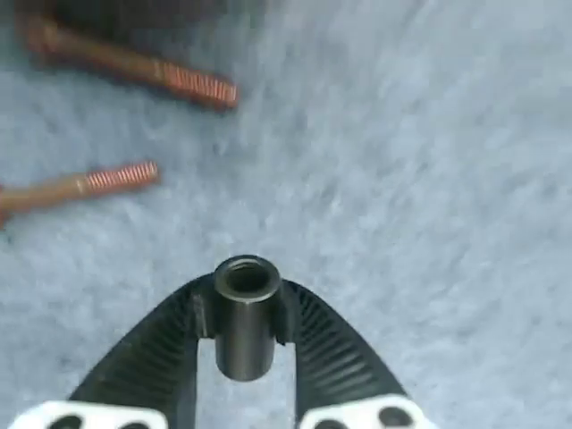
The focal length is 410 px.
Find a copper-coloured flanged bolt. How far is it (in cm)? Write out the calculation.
Position in the image: (54, 42)
Edges: (24, 31), (236, 104)
Size in pixels = √((236 − 24)² + (104 − 31)²) = 224 px
Physical size ≈ 8.0 cm
Distance = focal length × physical size / size in pixels = 410 × 8.0 / 224 = 14.6 cm
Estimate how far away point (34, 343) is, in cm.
17.3
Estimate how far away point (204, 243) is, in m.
0.170
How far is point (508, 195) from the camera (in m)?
0.174
